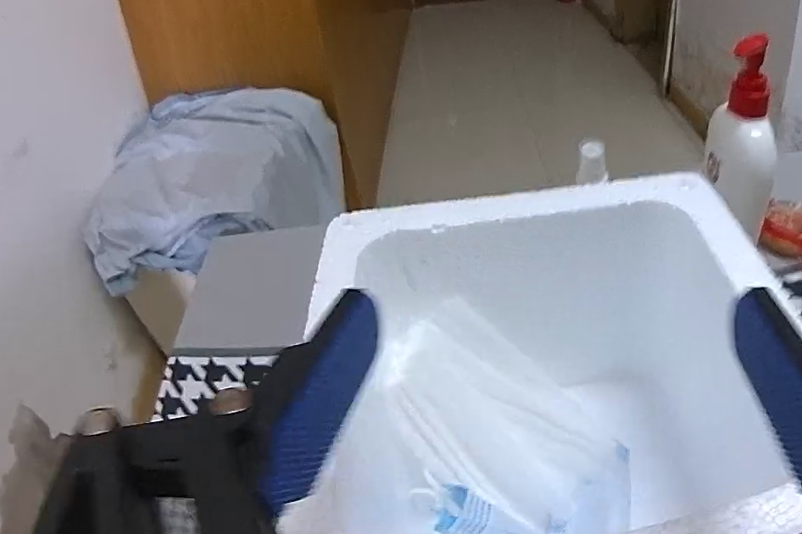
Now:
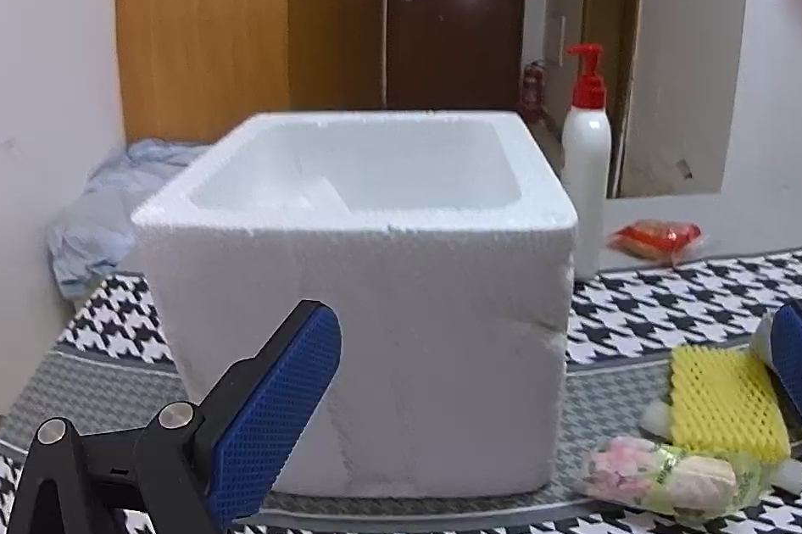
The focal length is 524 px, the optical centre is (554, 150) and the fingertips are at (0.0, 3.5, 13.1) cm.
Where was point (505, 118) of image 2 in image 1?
[689, 186]
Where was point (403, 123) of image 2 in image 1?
[559, 215]
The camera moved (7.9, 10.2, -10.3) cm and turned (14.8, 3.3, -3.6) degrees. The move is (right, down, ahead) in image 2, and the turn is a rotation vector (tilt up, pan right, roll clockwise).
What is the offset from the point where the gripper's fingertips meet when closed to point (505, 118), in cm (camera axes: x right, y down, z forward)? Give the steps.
In image 1: (689, 186)
Lens distortion: small
With the camera's turn undone = (689, 186) rotated by (-14.8, -3.3, 3.6) degrees = (657, 334)
Disparity in y = 334 - 118 = 216 px
Pixels from centre = 334 - 150 = 184 px
Depth = (focal length * move down - pixels from centre * move ahead) / disparity = (524 * 10.2 - 184 * (-10.3)) / 216 = (5344.8 - (-1895.2)) / 216 = 7240 / 216 = 33.5 cm
Right of the camera = (x - centre x) * depth / focal length = (505 - 554) * 33.5 / 524 = -3.1 cm
Down from the camera = (y - centre y) * depth / focal length = (118 - 150) * 33.5 / 524 = -2.0 cm
From the fingertips = (right, down, depth) - fingertips = (-3.1, -2.0, 33.5) - (0.0, 3.5, 13.1) = (-3.1, -5.5, 20.4) cm
Would closing now pinch that exact spot? no
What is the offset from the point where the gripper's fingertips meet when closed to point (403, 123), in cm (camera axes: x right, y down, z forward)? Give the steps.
In image 1: (559, 215)
Lens distortion: small
With the camera's turn undone = (559, 215) rotated by (-14.8, -3.3, 3.6) degrees = (519, 360)
Disparity in y = 360 - 123 = 237 px
Pixels from centre = 360 - 150 = 210 px
Depth = (focal length * move down - pixels from centre * move ahead) / disparity = (524 * 10.2 - 210 * (-10.3)) / 237 = (5344.8 - (-2163)) / 237 = 7507.8 / 237 = 31.7 cm
Right of the camera: about -9.3 cm
Down from the camera: about -1.7 cm
From the fingertips = (right, down, depth) - fingertips = (-9.3, -1.7, 31.7) - (0.0, 3.5, 13.1) = (-9.3, -5.2, 18.6) cm
Would closing now pinch that exact spot? no
